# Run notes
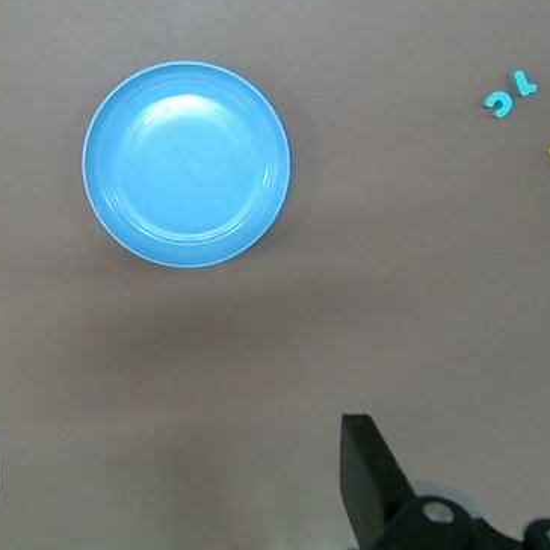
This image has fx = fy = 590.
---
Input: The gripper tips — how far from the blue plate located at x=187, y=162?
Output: 42.3 cm
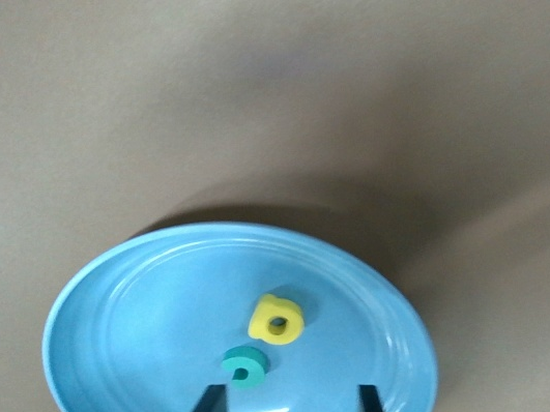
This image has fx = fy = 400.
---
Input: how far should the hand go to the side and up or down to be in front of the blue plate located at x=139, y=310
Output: Left: 7.8 cm and up: 3.0 cm
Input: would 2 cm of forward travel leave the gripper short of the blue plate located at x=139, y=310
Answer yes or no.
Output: Yes
